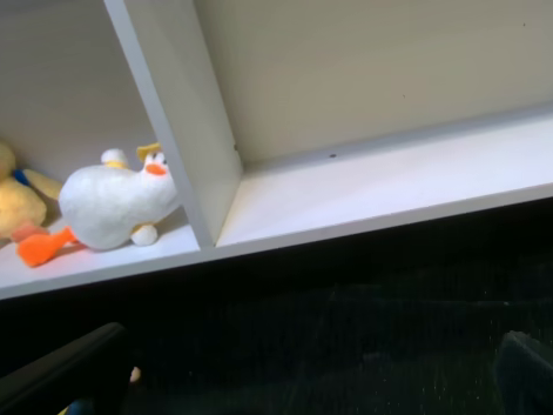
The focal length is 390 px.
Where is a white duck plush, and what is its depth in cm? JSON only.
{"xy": [116, 201], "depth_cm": 33.3}
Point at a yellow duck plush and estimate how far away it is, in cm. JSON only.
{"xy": [1, 200], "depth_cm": 40.2}
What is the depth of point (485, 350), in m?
0.283
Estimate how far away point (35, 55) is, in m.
0.408
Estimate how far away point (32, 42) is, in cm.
40.3
